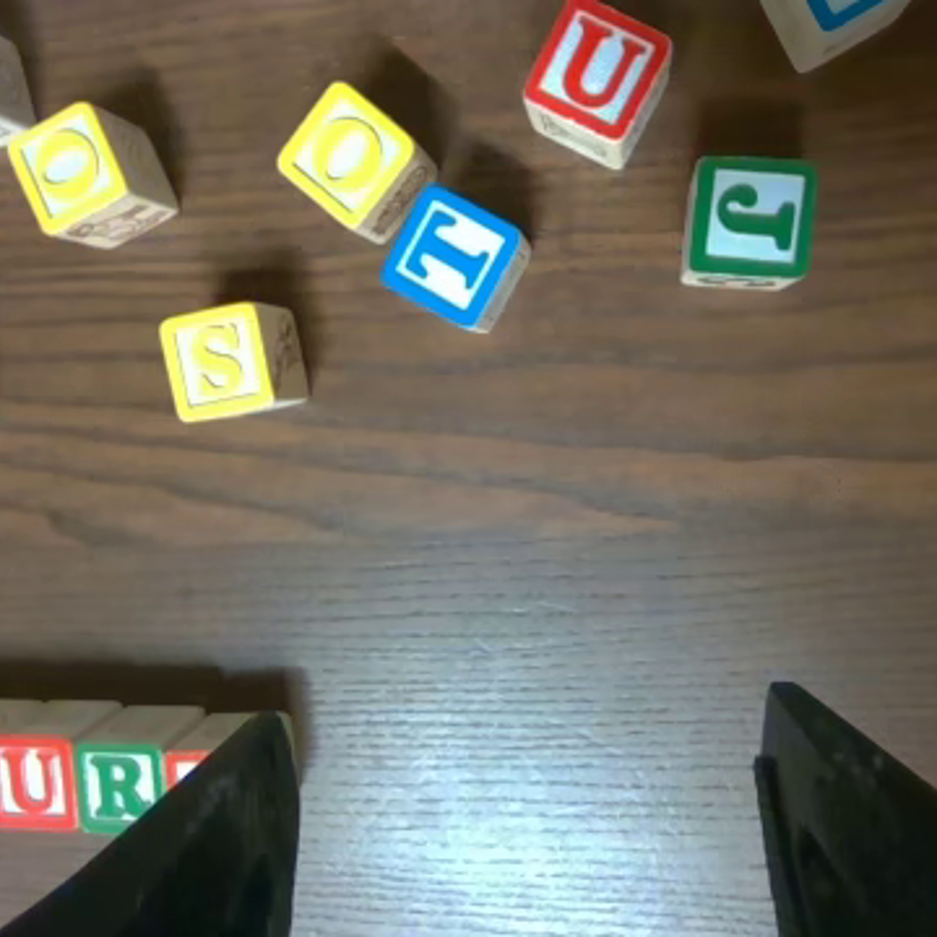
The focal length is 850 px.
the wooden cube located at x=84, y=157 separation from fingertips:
8.8 inches
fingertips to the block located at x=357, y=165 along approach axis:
6.7 inches
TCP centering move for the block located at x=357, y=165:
1.6 inches left; 2.0 inches up
